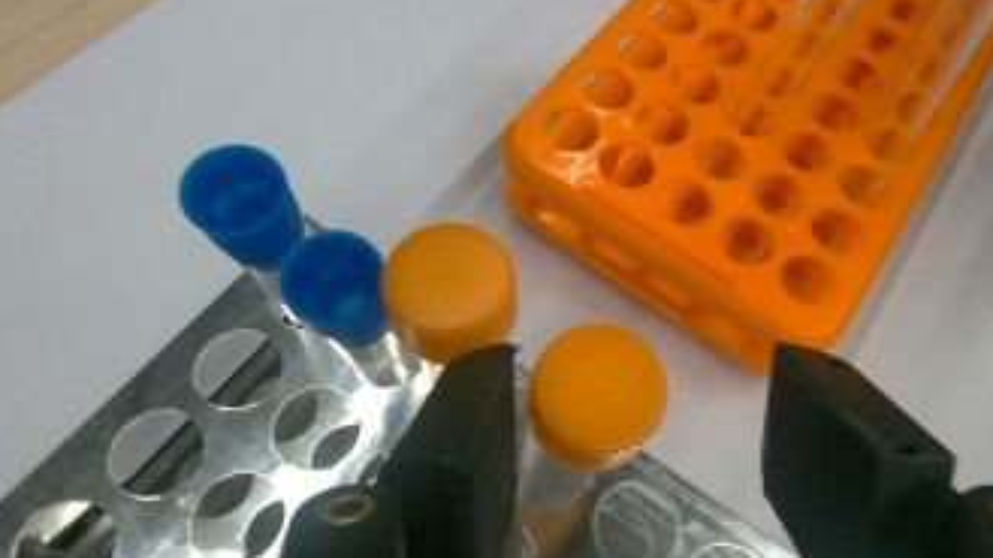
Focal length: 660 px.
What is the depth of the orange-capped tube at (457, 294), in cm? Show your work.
Actual size: about 2.0 cm
Edge pixels: (384, 294), (514, 294)
Size in pixels = 514 - 384 = 130 px
Depth = focal length * actual size / size in pixels = 660 * 2.0 / 130 = 10.2 cm
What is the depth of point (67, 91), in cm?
25.3
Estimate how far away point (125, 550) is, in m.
0.131
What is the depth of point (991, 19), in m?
0.259
